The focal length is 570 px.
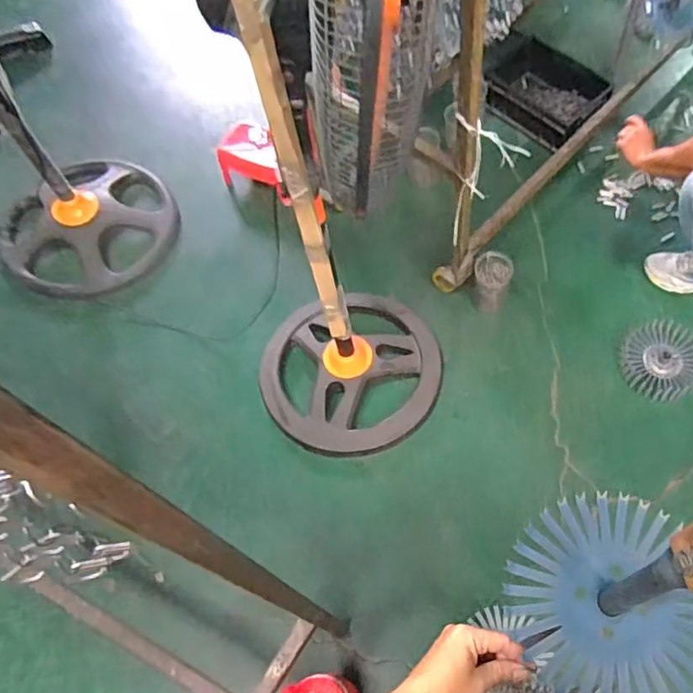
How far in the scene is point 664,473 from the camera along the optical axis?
4.342 ft

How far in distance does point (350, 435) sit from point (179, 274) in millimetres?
697

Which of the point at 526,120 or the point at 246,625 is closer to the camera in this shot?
the point at 246,625

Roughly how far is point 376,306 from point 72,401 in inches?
34.21

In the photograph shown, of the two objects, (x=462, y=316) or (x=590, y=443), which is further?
(x=462, y=316)

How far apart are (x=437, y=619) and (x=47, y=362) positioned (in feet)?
4.21

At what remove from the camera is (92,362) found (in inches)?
70.36

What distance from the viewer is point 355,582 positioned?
1311 mm

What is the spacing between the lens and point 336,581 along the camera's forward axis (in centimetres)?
132.3

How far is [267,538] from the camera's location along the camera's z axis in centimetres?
139.4

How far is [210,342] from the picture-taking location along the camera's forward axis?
175.7 cm

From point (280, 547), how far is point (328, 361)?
482mm

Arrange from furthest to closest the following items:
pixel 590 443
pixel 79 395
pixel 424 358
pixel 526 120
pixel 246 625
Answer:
pixel 526 120
pixel 79 395
pixel 424 358
pixel 590 443
pixel 246 625

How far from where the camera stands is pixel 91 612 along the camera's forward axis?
3.303 feet

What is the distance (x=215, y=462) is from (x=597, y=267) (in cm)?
120.1

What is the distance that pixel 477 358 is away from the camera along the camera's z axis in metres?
1.58

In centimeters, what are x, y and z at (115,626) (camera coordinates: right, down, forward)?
(-38.9, 48.3, 98.8)

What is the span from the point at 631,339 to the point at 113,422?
1421mm

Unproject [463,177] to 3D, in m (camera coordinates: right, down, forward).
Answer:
(0.267, -0.356, 1.327)

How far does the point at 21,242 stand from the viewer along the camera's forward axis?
208.3cm

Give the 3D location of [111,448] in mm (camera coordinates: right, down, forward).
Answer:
(-592, 280, 1591)

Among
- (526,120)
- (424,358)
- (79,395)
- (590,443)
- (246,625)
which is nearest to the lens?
(246,625)
